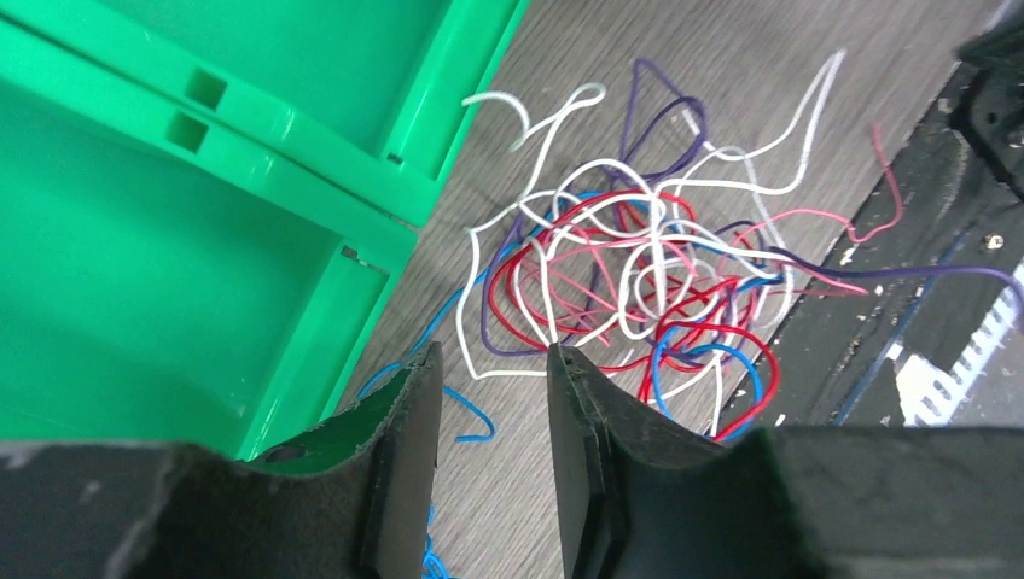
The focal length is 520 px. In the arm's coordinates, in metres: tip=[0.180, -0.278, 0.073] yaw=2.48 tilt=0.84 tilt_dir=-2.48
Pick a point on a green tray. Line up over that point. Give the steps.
Green tray: pixel (336, 77)
Going straight down, the gripper lands at: (462, 326)
Gap right in the image ≈ -0.046 m
Gap up in the image ≈ 0.091 m
Image right, in the arm's axes = (cos(yaw), sin(yaw)) = (cos(2.48), sin(2.48)) = (-0.789, 0.614)
Image up, in the arm's axes = (-sin(yaw), cos(yaw)) = (-0.614, -0.789)
Move = gap right * image right + gap up * image up = -0.046 * (-0.789, 0.614) + 0.091 * (-0.614, -0.789) = (-0.020, -0.100) m
Goal = tip + move = (0.180, -0.278) + (-0.020, -0.100) = (0.160, -0.378) m
Distance to move = sqrt((-0.020)^2 + (-0.100)^2) = 0.102 m
Already lined up (within 0.02 m)? 0.102 >= 0.02, so no
